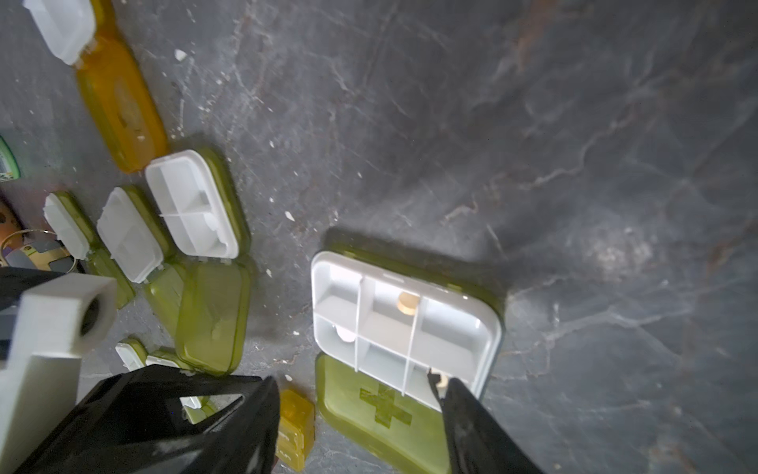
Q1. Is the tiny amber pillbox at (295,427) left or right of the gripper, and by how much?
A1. 0.057 m to the left

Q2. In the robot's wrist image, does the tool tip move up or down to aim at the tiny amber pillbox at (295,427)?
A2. down

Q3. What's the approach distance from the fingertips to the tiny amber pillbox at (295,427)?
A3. 0.065 m

